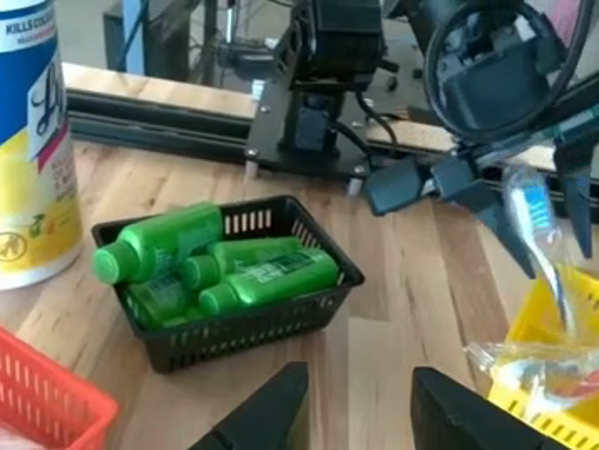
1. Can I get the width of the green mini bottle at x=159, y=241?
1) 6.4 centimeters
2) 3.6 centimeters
2
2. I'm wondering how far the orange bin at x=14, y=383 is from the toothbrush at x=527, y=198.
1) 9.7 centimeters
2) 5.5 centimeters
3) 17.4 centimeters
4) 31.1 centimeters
4
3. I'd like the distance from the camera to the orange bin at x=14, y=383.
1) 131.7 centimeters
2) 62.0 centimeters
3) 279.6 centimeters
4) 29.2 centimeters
4
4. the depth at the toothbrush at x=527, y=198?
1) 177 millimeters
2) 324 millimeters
2
